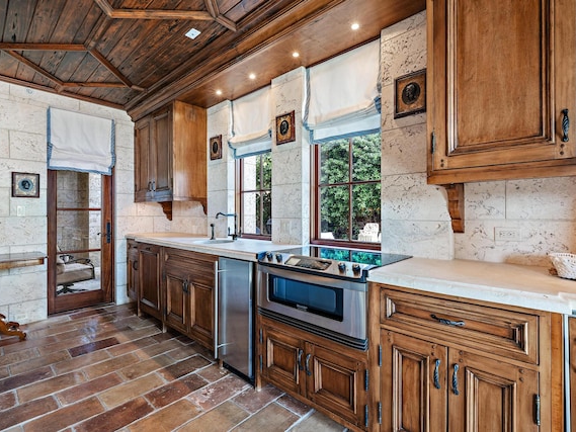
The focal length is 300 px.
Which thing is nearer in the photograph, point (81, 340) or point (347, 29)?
point (347, 29)

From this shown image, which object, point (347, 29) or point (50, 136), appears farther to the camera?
point (50, 136)

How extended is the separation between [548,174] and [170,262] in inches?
111

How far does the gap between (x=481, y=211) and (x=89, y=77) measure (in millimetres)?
3829

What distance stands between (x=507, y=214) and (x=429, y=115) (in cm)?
74

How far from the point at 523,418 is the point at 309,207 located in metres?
1.88

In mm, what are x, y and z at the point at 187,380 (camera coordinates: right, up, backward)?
(-735, -1207, -2198)

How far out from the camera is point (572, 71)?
120 centimetres

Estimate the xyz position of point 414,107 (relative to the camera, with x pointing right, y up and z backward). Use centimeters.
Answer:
(82, 70, -197)

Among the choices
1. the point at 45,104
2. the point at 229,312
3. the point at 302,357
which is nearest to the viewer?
the point at 302,357

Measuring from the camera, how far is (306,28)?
2049mm

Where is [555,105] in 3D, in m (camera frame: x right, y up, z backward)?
(1.09, 0.45, -1.24)

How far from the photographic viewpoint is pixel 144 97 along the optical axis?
11.9 feet

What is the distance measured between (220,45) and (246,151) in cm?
103

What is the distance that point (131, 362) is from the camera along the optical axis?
244 cm

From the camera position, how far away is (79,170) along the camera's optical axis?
3685 mm

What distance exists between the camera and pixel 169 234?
3.97 meters

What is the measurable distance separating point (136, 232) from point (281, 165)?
256cm

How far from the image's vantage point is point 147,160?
3.84 m

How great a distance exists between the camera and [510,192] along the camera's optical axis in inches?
67.3

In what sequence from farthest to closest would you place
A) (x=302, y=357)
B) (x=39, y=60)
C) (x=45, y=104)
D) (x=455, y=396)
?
1. (x=45, y=104)
2. (x=39, y=60)
3. (x=302, y=357)
4. (x=455, y=396)

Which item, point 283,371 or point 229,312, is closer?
point 283,371

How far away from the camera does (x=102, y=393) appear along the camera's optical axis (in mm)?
2031
